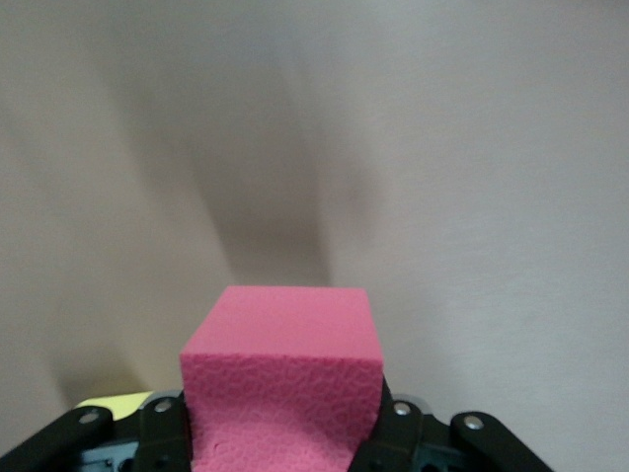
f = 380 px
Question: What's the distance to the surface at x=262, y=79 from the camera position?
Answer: The surface at x=262, y=79 is at a depth of 22.4 cm.

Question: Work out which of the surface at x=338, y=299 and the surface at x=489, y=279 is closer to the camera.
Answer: Out of the surface at x=338, y=299 and the surface at x=489, y=279, closest to the camera is the surface at x=338, y=299.

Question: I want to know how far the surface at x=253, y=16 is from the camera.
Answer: The distance from the camera to the surface at x=253, y=16 comes out to 21.7 cm.

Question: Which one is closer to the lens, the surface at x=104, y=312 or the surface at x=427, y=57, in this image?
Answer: In the depth comparison of the surface at x=104, y=312 and the surface at x=427, y=57, the closer one is the surface at x=427, y=57.

